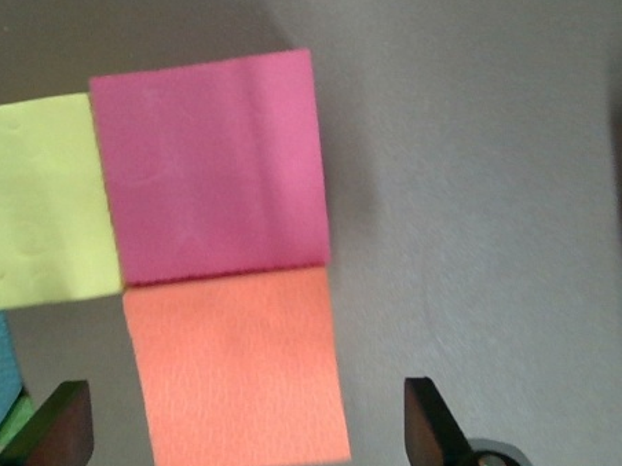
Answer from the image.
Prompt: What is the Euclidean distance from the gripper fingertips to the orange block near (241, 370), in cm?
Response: Around 1.2 cm.

